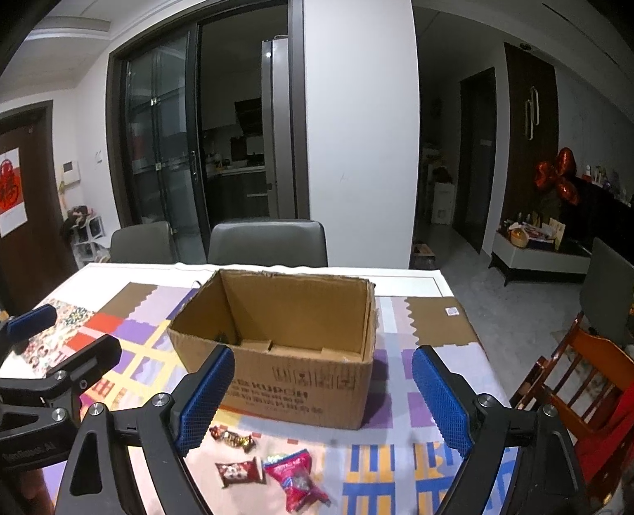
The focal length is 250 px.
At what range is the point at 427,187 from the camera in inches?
128.09

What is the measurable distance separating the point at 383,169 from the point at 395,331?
1.026 m

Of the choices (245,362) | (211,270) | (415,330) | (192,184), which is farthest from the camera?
(192,184)

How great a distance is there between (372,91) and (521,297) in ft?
6.374

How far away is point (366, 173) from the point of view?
1276mm

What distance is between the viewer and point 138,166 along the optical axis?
1.502m

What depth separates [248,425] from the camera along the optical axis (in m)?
0.281

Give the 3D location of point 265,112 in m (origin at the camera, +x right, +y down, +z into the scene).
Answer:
(-0.332, -0.932, 1.413)

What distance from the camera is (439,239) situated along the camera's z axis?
9.130 feet

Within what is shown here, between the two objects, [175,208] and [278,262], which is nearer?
[278,262]

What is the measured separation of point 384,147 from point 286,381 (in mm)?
1253

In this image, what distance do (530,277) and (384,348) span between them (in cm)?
240.0

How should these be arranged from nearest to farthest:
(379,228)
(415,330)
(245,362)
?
(245,362) → (415,330) → (379,228)

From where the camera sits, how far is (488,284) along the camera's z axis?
184.9cm

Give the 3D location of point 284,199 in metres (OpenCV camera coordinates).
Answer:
(-0.206, -0.363, 1.567)

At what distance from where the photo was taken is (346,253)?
4.899ft

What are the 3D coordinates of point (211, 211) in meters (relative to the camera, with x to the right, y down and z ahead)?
(-0.749, -0.331, 1.681)

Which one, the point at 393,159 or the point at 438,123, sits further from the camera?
the point at 438,123

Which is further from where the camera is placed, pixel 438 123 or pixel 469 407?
pixel 438 123

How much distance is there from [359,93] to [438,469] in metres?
1.410

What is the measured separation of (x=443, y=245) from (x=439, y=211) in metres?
0.788

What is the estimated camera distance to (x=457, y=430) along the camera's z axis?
6.1 centimetres

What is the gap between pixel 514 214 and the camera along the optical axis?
1.850 meters
